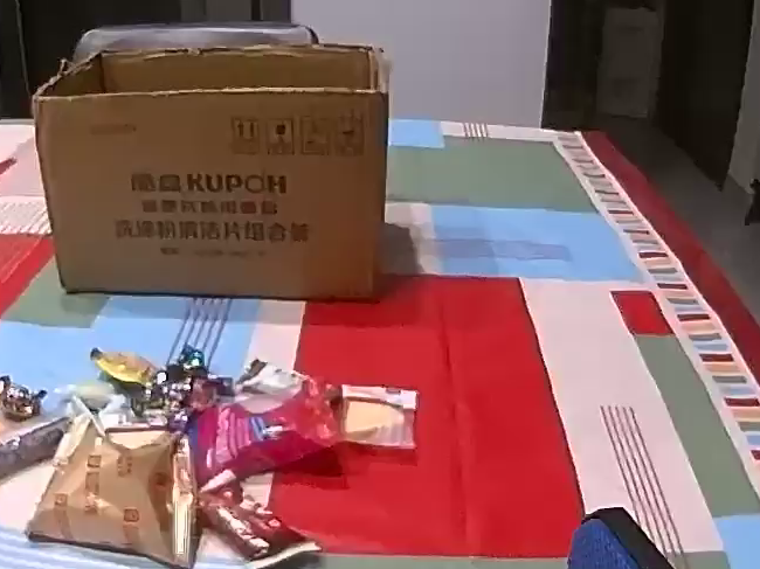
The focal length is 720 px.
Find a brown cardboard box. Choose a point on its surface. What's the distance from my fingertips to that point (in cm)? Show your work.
Where the fingertips would meet: at (279, 494), depth ~ 12.9 cm
Brown cardboard box: at (188, 169), depth ~ 45.7 cm
Ahead = object depth - fingertip depth = 45.7 - 12.9 = 32.8 cm
Right of the fingertips ~ -5.6 cm
Down from the fingertips ~ -11.8 cm
Straight-line distance = sqrt(ahead**2 + right**2 + down**2) = sqrt(32.8**2 + (-5.6)**2 + (-11.8)**2) = 35.3 cm
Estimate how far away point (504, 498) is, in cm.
33.4
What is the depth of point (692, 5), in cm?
278.3
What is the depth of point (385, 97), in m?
0.423
